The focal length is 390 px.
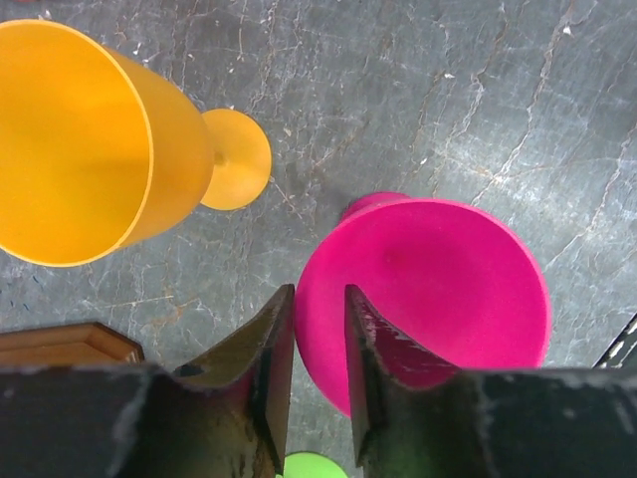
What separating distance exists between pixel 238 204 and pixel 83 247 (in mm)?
150

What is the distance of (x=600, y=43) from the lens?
252 mm

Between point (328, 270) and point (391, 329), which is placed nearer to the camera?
point (391, 329)

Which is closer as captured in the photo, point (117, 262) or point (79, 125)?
point (79, 125)

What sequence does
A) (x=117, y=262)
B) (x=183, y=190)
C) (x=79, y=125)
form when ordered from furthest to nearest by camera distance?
(x=117, y=262) > (x=79, y=125) > (x=183, y=190)

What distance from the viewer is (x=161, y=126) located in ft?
0.441

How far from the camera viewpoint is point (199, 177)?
0.562 feet

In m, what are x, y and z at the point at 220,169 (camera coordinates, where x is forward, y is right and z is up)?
(0.290, -0.078, 0.051)

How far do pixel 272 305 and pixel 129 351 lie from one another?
26.0 cm

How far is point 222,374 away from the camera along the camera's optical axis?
69 millimetres

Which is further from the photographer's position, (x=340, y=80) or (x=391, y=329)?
(x=340, y=80)

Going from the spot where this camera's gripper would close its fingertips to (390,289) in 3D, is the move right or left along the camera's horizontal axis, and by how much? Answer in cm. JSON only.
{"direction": "right", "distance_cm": 3.3}

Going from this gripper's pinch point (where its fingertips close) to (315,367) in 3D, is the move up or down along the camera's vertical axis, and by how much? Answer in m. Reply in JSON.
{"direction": "down", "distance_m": 0.027}

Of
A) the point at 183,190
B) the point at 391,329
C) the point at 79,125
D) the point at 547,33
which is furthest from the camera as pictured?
the point at 547,33

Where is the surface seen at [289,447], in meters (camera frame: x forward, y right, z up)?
(0.076, -0.007, -0.041)

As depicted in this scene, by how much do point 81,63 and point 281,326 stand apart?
134mm

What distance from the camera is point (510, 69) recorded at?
0.855 ft

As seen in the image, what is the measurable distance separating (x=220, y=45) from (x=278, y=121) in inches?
2.72

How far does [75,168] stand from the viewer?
0.187 metres

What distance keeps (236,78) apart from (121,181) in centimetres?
12.1

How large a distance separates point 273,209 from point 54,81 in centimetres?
16.1

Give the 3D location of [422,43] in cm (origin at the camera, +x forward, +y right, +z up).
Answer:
(26.4, 6.7, 13.4)

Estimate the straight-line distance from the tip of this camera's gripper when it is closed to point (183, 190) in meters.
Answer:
0.068

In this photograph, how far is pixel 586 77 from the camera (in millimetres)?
256

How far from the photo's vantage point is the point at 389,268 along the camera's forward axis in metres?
0.182

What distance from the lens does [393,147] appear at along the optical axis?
0.911 feet

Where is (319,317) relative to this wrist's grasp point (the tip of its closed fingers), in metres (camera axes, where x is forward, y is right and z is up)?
(0.004, 0.001, -0.012)
